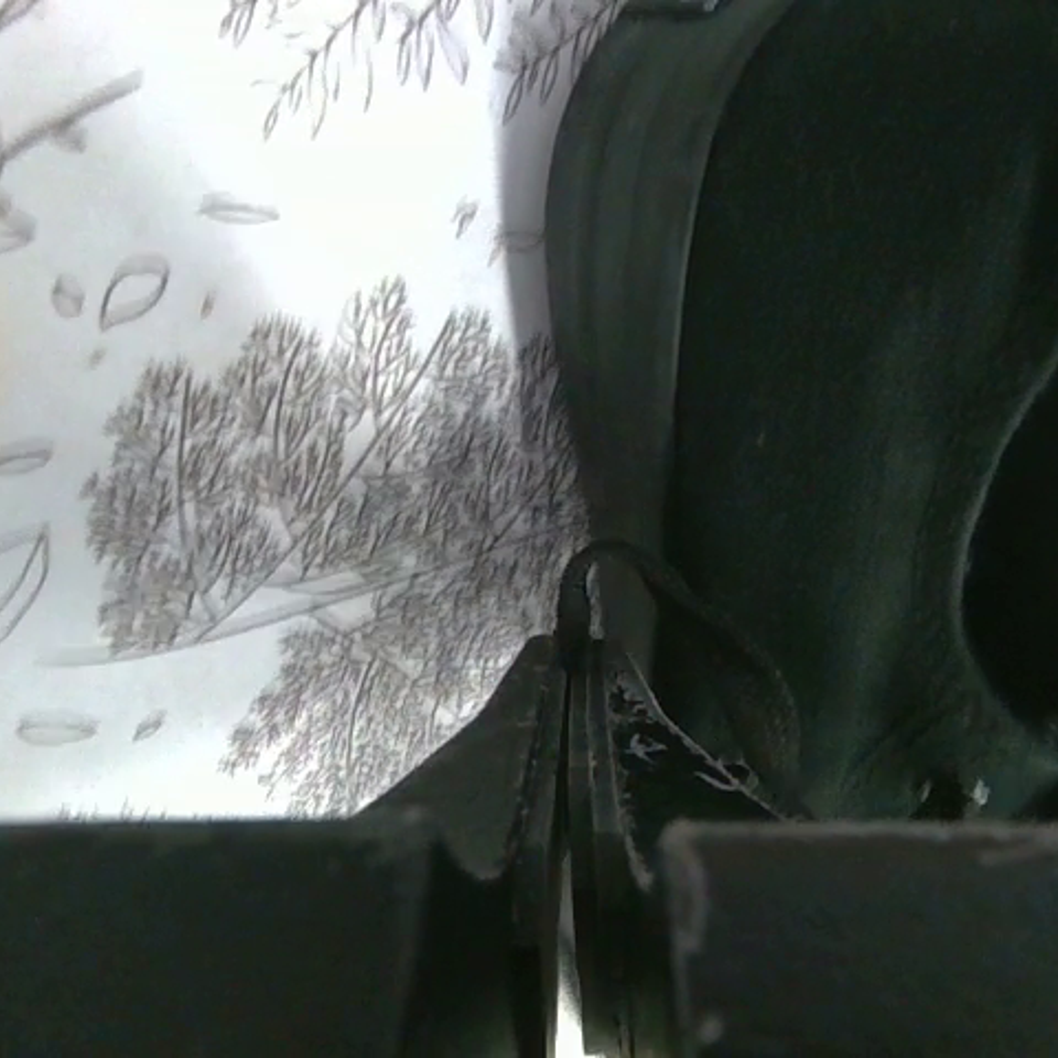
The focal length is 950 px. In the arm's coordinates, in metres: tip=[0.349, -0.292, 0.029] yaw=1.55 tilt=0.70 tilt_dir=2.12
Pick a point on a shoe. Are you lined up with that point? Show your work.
Shoe: at (898, 208)
Where the gripper would land if lowered straight down: (531, 615)
Error right in the image ≈ 0.024 m
Error up in the image ≈ 0.070 m
Image right, in the arm's axes = (cos(yaw), sin(yaw)) = (cos(1.55), sin(1.55)) = (0.021, 1.000)
Image up, in the arm's axes = (-sin(yaw), cos(yaw)) = (-1.000, 0.021)
Move = error right × image right + error up × image up = 0.024 × (0.021, 1.000) + 0.070 × (-1.000, 0.021) = (-0.069, 0.025) m
New position = tip + move = (0.349, -0.292) + (-0.069, 0.025) = (0.280, -0.267) m
Distance to move = √((-0.069)² + 0.025²) = 0.073 m
Lined up (within 0.02 m)? 0.073 ≥ 0.02, so no
